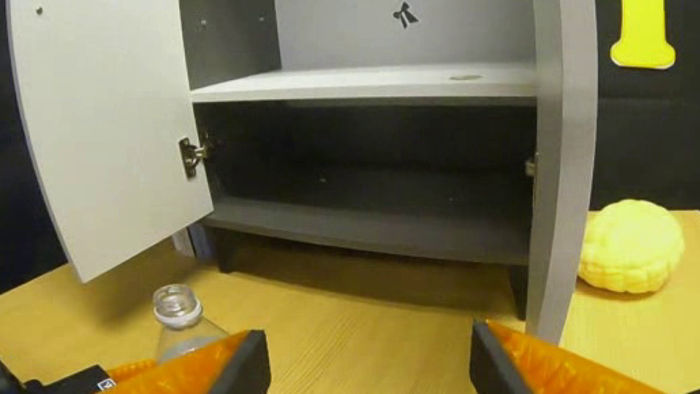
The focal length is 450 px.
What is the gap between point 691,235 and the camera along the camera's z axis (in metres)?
0.60

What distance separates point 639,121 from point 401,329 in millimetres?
697

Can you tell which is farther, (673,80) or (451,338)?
(673,80)

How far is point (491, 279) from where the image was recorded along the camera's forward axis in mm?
619

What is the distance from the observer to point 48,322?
58.2 cm

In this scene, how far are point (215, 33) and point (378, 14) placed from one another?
263 millimetres

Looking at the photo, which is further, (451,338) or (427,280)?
(427,280)

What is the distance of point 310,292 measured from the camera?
2.145ft

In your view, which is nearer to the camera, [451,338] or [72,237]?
[72,237]

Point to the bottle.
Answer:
(177, 310)

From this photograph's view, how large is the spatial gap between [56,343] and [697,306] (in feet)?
3.09

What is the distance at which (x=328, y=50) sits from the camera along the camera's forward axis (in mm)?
707

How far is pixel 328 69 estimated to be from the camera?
67.5cm

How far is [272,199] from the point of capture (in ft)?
2.37

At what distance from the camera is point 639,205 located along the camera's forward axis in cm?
55.0

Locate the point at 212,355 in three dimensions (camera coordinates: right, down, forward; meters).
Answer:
(-0.046, 0.062, 0.133)

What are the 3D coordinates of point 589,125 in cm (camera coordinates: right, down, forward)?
(10.1, -3.1, 16.2)

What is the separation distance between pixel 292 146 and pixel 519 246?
50.8 cm
